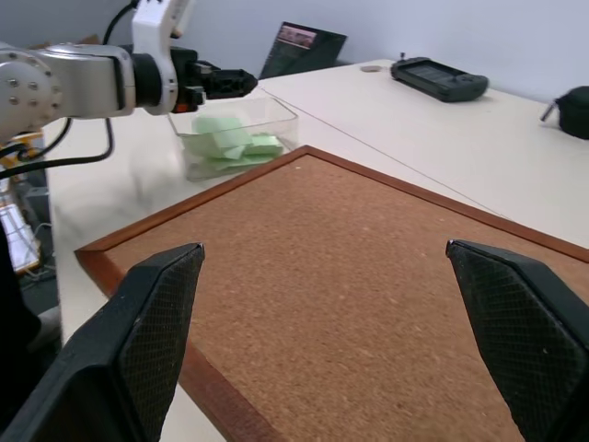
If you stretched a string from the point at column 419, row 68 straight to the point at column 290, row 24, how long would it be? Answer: 47.3cm
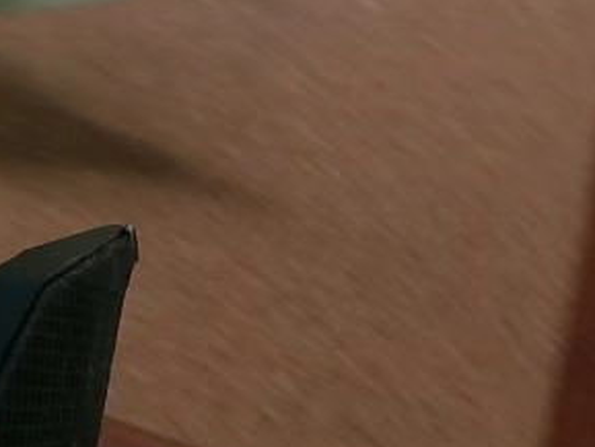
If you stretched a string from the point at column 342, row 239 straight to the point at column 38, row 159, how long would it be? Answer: 10.2cm
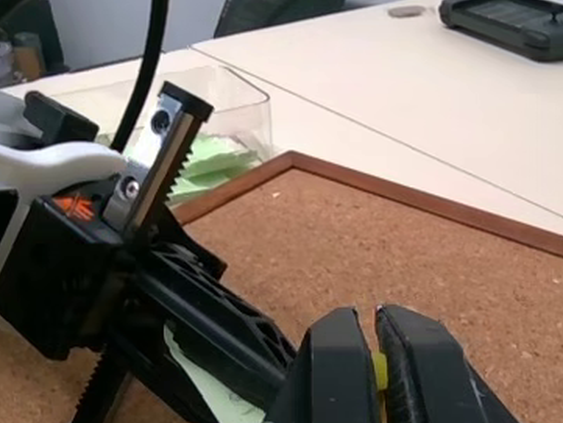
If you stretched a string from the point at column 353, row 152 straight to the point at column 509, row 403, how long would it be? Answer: 25.3cm
